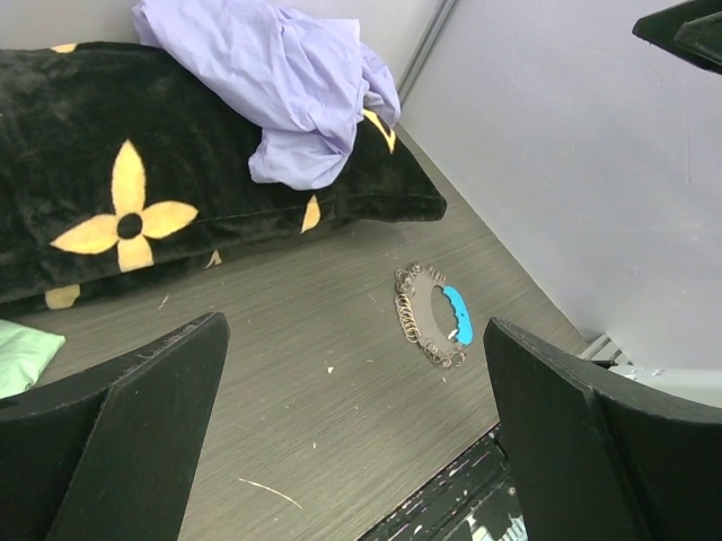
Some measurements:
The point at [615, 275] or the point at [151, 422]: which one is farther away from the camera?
the point at [615, 275]
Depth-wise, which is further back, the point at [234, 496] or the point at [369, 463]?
the point at [369, 463]
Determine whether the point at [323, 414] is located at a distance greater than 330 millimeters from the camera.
yes
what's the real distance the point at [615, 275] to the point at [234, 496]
roughly 770 millimeters
